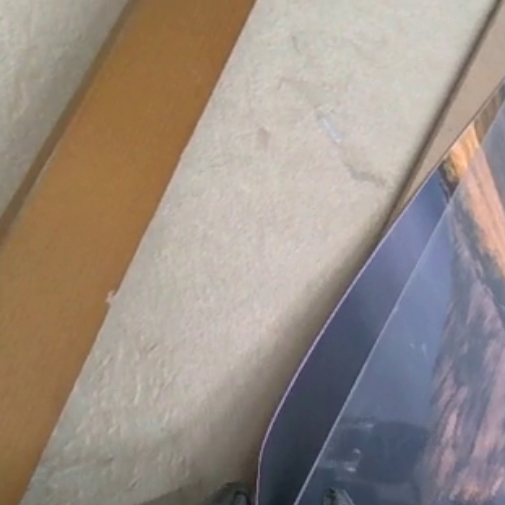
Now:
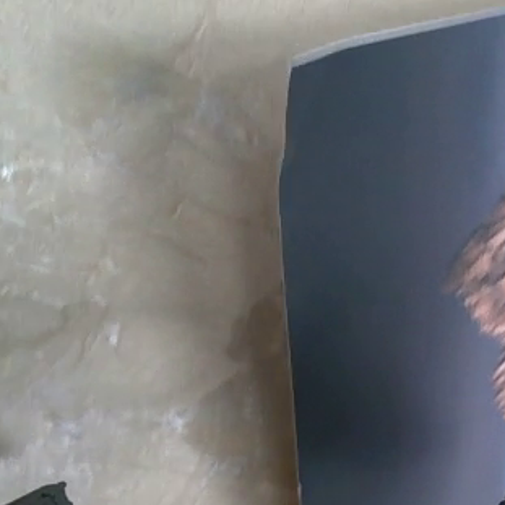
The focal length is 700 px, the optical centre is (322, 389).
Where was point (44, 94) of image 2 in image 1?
out of view
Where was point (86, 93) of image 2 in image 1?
out of view
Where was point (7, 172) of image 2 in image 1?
out of view
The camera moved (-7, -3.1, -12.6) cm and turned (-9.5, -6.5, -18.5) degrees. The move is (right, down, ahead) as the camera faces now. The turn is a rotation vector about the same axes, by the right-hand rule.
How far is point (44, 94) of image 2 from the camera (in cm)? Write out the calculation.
In image 1: out of view, so can't triangulate
Estimated depth ≈ 14.2 cm
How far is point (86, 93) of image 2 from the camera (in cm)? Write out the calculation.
In image 1: out of view, so can't triangulate
Estimated depth ≈ 14.8 cm
